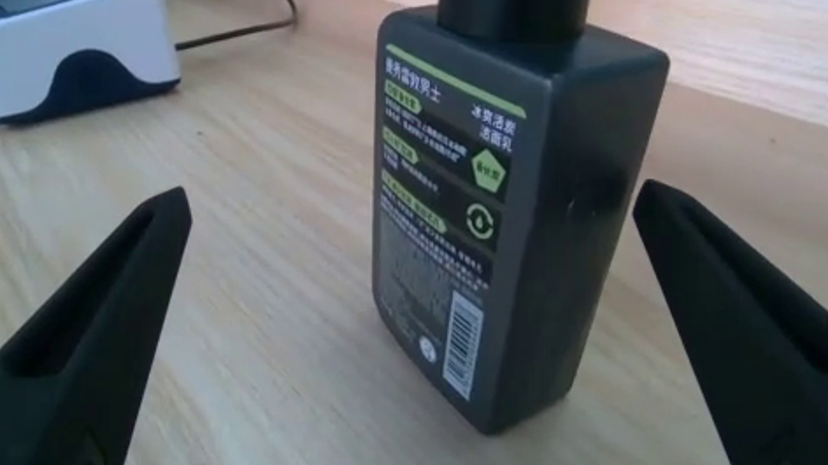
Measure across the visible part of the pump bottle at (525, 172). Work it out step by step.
True span ≈ 6.8 cm
Opposite edges: (375, 169), (638, 175)
Span in the image = √((638 - 375)² + (175 - 169)²) = 263 px
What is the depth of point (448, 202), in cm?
13.4
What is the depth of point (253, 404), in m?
0.166
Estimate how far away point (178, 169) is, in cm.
28.7
